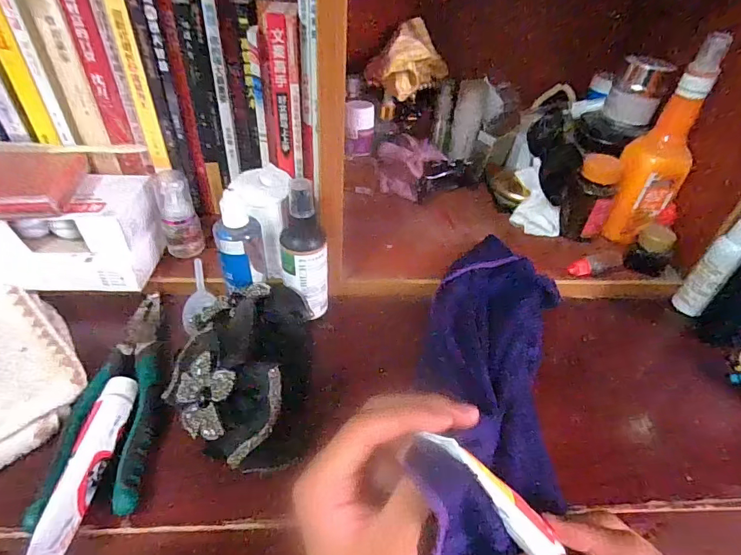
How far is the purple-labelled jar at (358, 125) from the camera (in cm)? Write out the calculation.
Opposite edges: (360, 99), (360, 156)
Physical size across the line of sight ~ 6.8 cm
Size in pixels = 156 - 99 = 57 px
Focal length ~ 430 px
Depth = focal length * physical size / size in pixels = 430 * 6.8 / 57 = 51.3 cm
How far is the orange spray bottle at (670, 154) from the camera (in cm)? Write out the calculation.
Opposite edges: (730, 33), (610, 241)
Physical size across the line of sight ~ 23.6 cm
Size in pixels = sqrt((730 - 610)**2 + (241 - 33)**2) = 240 px
Depth = focal length * physical size / size in pixels = 430 * 23.6 / 240 = 42.3 cm
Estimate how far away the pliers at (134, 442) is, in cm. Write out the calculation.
Opposite edges: (158, 296), (24, 530)
Physical size across the line of sight ~ 20.6 cm
Size in pixels = sqrt((158 - 24)**2 + (530 - 296)**2) = 270 px
Depth = focal length * physical size / size in pixels = 430 * 20.6 / 270 = 32.8 cm
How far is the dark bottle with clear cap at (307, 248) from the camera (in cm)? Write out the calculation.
Opposite edges: (305, 178), (312, 320)
Physical size across the line of sight ~ 11.9 cm
Size in pixels = sqrt((312 - 305)**2 + (320 - 178)**2) = 142 px
Depth = focal length * physical size / size in pixels = 430 * 11.9 / 142 = 36.0 cm
